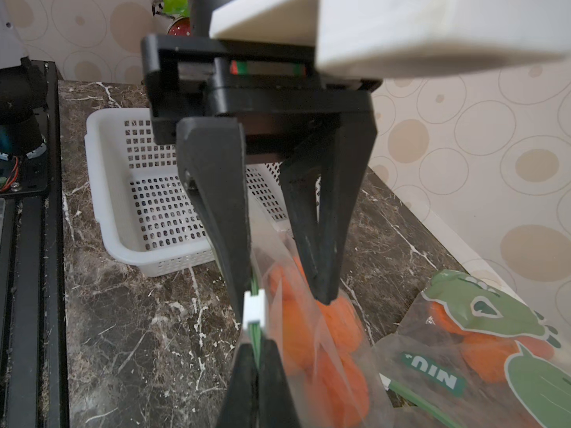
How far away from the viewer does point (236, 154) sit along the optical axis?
90 millimetres

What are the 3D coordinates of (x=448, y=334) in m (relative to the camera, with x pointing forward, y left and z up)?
(0.415, -0.234, -0.163)

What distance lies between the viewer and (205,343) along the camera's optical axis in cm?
31.9

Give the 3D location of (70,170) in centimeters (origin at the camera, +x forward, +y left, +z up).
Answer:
(39.6, 35.8, 6.8)

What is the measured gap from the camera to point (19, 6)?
1.507 feet

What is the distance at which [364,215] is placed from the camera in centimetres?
60.5

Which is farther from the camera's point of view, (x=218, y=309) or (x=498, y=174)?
(x=498, y=174)

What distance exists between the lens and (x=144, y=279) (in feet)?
1.104

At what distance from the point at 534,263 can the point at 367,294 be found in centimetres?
36.1

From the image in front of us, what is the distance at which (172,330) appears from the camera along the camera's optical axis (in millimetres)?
314

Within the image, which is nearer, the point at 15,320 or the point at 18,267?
the point at 15,320

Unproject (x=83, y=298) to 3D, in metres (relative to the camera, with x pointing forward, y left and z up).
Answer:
(0.295, 0.246, -0.096)

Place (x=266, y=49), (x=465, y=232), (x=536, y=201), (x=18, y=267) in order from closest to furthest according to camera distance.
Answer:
1. (x=266, y=49)
2. (x=18, y=267)
3. (x=536, y=201)
4. (x=465, y=232)

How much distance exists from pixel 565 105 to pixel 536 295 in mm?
331

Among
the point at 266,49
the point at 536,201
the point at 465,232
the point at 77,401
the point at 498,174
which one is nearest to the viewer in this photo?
the point at 266,49

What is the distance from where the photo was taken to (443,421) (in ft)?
0.941

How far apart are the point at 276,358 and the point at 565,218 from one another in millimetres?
665

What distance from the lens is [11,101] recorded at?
0.294 meters

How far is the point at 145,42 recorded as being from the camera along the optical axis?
0.266 ft

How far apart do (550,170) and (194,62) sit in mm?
671

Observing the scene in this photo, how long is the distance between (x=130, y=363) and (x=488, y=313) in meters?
0.490

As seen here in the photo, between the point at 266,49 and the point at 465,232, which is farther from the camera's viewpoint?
the point at 465,232
